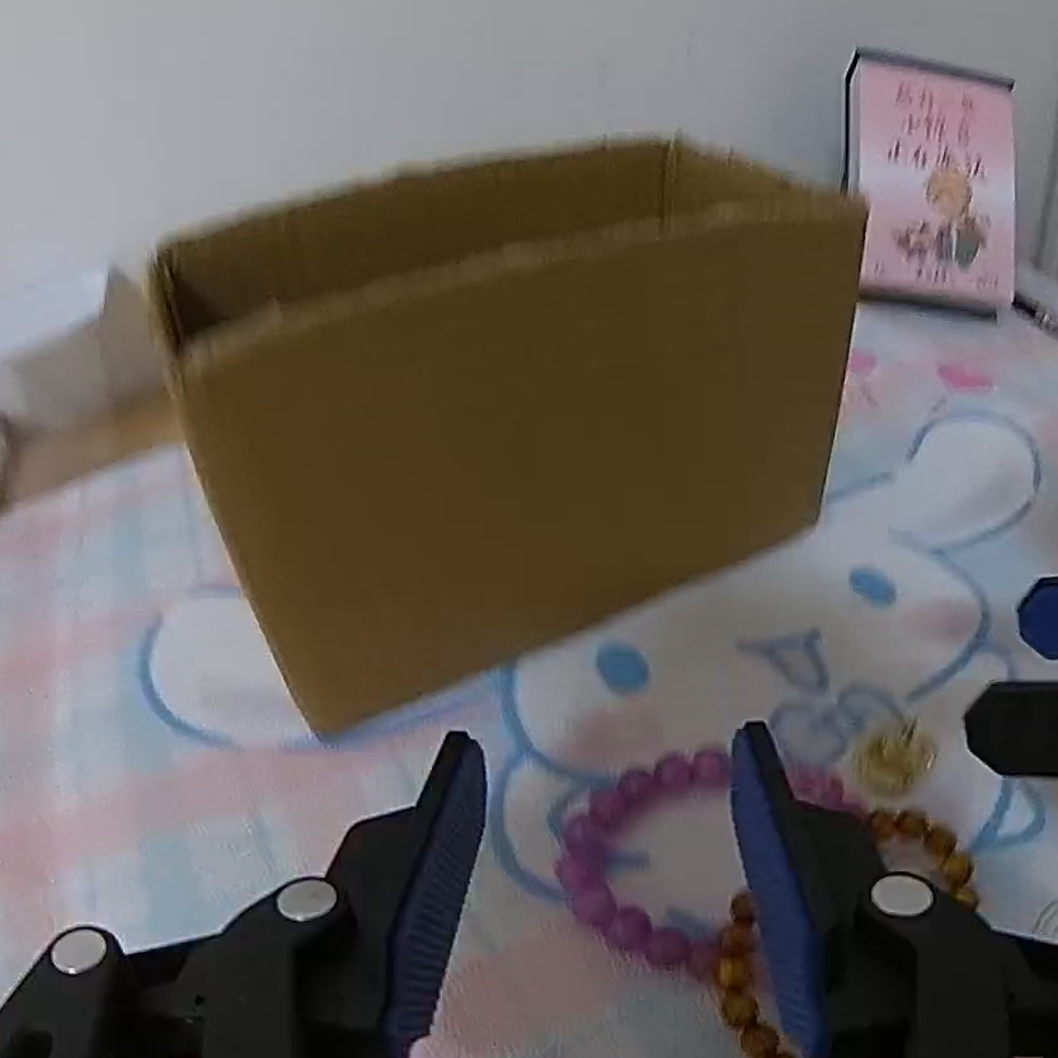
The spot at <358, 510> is 6.9 centimetres above the table.
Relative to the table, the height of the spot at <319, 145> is 10.6 centimetres.
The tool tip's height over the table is 5.3 centimetres.
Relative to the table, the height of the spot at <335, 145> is 10.4 centimetres.
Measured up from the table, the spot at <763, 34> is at 15.8 centimetres.
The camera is 16.4 centimetres above the table.
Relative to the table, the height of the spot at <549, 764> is 0.0 centimetres.
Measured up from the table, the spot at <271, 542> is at 6.8 centimetres.
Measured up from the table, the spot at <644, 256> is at 11.2 centimetres.
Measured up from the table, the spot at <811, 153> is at 7.0 centimetres.
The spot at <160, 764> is 0.0 centimetres above the table.
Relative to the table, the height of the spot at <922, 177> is 8.4 centimetres.
